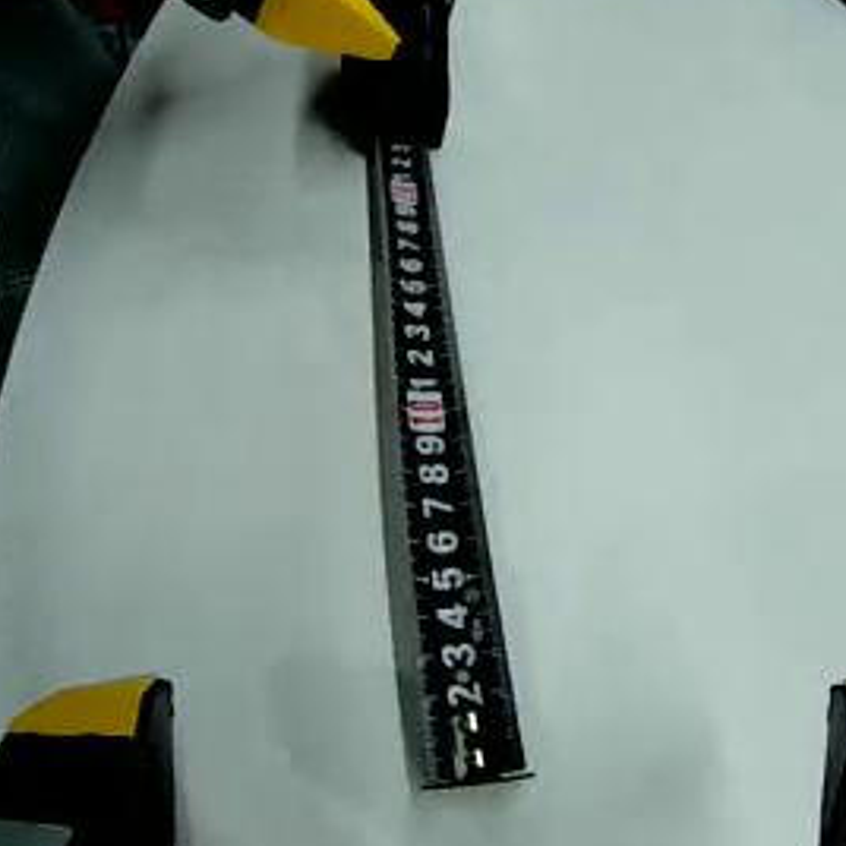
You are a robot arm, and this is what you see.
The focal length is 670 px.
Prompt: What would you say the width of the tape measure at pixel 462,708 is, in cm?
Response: 2.4 cm

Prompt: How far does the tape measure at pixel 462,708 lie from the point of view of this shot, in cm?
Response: 14.0 cm

